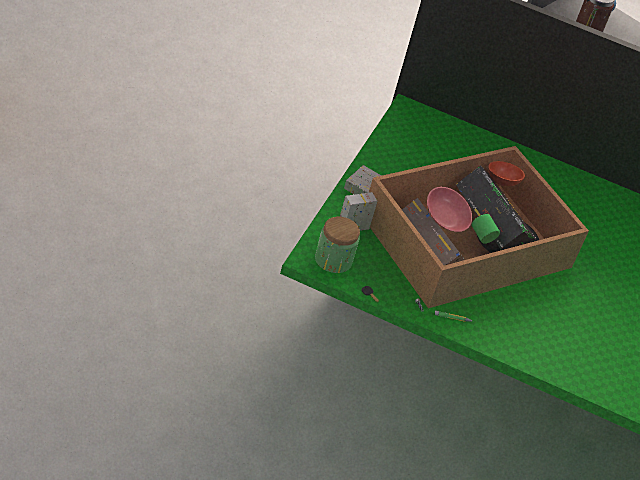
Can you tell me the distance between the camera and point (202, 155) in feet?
13.673

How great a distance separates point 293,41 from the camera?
185.37 inches

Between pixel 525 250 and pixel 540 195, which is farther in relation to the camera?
pixel 540 195

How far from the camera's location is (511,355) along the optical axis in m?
2.748

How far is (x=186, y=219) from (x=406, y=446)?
100.4 centimetres

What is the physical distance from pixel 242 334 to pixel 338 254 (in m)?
0.947

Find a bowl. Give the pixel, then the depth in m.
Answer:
(449, 209), 2.911 m

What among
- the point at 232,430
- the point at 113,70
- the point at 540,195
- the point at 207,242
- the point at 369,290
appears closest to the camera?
the point at 369,290

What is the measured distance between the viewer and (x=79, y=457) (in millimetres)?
3260

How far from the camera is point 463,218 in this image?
2907mm

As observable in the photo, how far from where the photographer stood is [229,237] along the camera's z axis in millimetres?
3923

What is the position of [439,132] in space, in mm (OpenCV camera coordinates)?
(301, -271, 3250)

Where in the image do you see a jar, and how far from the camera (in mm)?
[337, 245], 2764 mm

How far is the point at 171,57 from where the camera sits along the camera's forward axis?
4504 mm

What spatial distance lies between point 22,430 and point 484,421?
4.115 ft

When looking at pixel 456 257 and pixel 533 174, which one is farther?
pixel 533 174

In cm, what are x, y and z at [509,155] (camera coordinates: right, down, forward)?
(45.0, -20.1, 306.8)

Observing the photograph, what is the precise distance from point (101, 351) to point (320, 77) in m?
1.507

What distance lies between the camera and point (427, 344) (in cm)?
376.3
